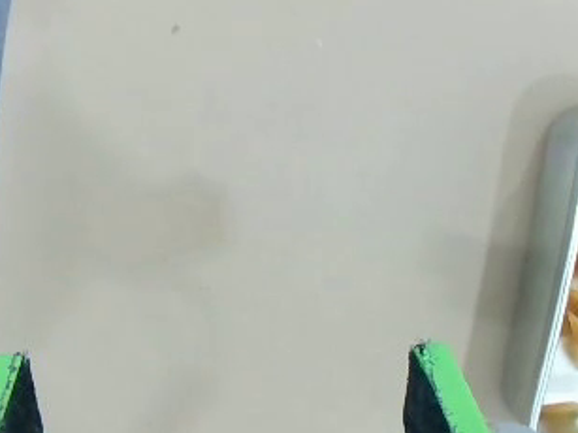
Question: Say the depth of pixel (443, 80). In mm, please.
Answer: 319

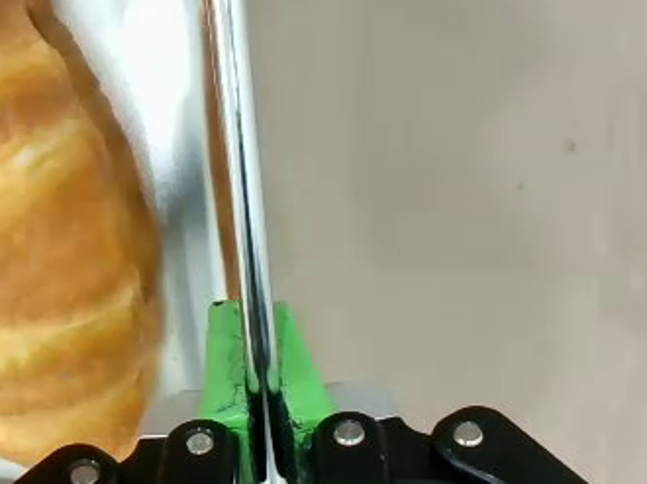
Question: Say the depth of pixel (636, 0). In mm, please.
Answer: 257

